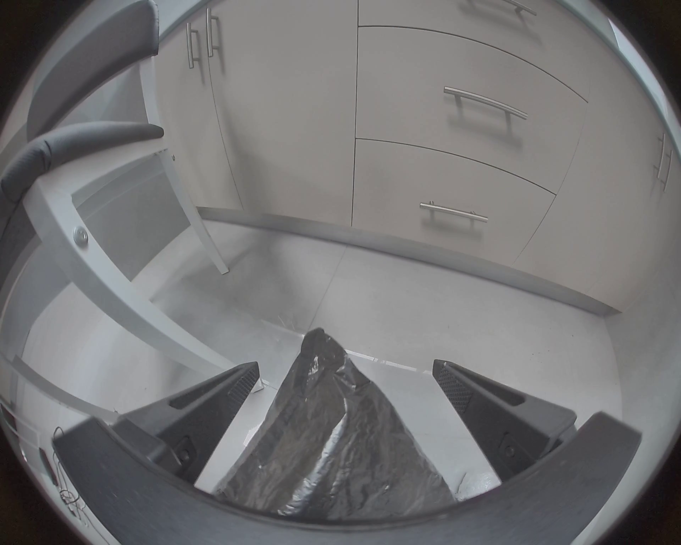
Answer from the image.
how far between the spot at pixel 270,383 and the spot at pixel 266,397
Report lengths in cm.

3.1

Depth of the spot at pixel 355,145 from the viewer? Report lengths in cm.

32.9

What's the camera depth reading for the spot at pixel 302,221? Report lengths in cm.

60.7

